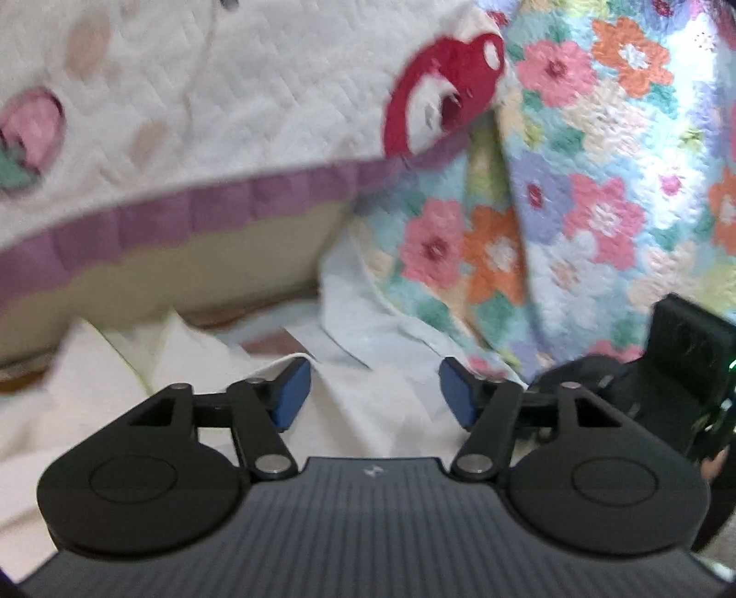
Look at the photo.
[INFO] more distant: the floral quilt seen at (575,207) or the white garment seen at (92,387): the floral quilt
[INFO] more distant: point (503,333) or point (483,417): point (503,333)
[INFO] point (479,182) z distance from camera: 49.3cm
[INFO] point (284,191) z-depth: 31.3cm
